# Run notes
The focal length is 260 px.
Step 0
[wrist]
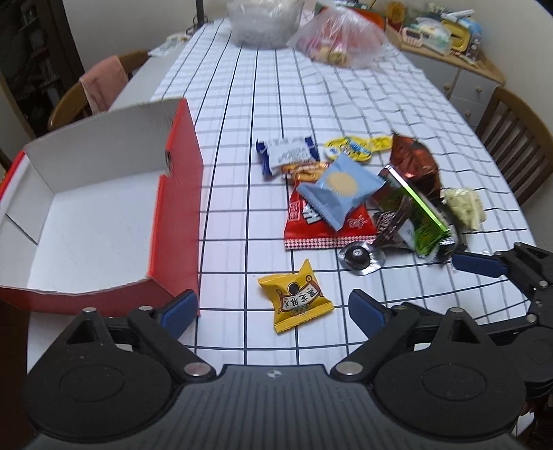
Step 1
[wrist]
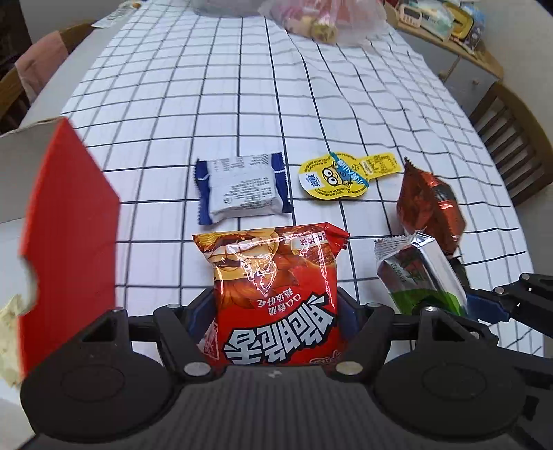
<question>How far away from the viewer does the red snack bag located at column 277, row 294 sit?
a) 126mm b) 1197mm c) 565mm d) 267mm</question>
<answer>a</answer>
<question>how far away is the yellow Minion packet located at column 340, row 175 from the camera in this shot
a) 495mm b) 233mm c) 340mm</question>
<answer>b</answer>
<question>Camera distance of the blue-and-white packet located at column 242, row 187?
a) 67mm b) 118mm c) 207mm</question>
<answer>c</answer>
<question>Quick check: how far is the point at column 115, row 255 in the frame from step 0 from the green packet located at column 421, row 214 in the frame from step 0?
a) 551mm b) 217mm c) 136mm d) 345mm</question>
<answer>d</answer>
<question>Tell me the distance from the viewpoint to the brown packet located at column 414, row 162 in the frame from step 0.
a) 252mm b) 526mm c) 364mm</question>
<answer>a</answer>
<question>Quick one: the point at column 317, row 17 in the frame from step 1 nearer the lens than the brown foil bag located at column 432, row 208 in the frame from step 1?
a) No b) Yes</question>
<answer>a</answer>
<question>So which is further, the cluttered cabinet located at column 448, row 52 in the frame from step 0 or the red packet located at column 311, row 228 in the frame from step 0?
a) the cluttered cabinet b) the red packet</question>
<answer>a</answer>
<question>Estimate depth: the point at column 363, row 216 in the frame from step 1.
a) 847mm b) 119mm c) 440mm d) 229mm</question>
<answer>d</answer>
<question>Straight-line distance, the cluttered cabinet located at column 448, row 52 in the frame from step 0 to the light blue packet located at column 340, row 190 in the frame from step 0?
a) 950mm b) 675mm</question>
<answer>a</answer>
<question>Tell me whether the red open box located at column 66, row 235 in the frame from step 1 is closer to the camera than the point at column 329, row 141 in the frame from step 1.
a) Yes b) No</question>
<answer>a</answer>
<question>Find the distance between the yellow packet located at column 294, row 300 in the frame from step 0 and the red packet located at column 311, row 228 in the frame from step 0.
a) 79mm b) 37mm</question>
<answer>a</answer>
